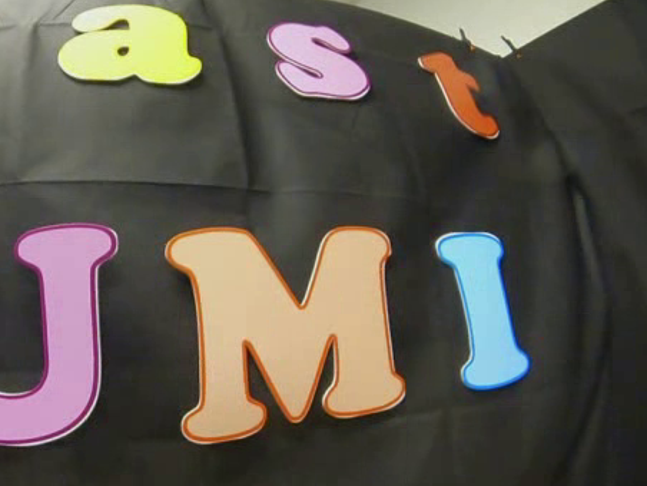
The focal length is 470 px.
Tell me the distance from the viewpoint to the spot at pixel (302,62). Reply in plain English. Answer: Roughly 86.6 cm.
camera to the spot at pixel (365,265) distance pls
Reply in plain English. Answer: Estimated at 68.6 cm.
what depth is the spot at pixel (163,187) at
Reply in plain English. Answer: The camera is 63.5 cm from the spot at pixel (163,187).
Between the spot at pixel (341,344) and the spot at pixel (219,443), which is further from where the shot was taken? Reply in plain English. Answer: The spot at pixel (341,344) sits farther back.
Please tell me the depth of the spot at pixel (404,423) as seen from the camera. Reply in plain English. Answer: Close to 61.6 cm.
